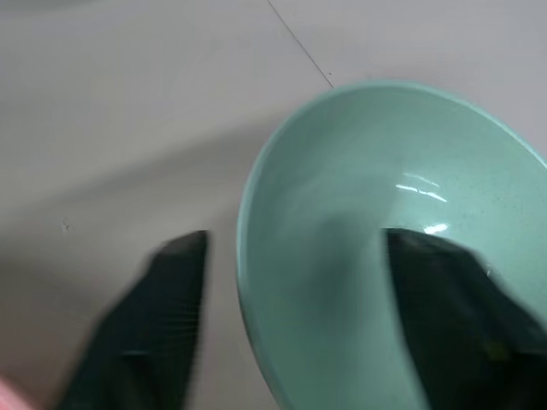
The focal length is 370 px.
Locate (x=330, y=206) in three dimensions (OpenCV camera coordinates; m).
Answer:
(0.021, 0.000, 0.140)

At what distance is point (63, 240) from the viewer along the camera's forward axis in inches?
5.54

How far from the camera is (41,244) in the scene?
138mm

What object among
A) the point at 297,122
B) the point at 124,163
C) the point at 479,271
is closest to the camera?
the point at 479,271

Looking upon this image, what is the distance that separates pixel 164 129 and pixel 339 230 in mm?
95

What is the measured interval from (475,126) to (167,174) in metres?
0.127

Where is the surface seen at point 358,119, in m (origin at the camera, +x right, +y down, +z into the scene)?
(0.030, -0.030, 0.127)

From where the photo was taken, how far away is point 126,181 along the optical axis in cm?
15.6

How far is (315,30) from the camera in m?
0.226

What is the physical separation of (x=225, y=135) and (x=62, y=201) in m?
0.079

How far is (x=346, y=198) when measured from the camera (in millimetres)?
143

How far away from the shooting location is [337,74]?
0.218 m

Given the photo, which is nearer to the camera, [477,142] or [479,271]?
[479,271]

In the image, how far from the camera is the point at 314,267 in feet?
0.423

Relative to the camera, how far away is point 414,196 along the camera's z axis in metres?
0.152

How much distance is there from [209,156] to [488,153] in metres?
0.118

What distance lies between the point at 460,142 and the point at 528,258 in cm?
5.3

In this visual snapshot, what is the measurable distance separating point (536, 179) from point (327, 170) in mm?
81

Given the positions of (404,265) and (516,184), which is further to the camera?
(516,184)

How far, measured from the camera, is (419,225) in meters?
0.153

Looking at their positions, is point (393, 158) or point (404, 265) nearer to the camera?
point (404, 265)

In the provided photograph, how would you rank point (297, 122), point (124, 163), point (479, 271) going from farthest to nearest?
point (124, 163)
point (297, 122)
point (479, 271)

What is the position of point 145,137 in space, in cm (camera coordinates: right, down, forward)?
(-5.9, -3.2, 16.7)
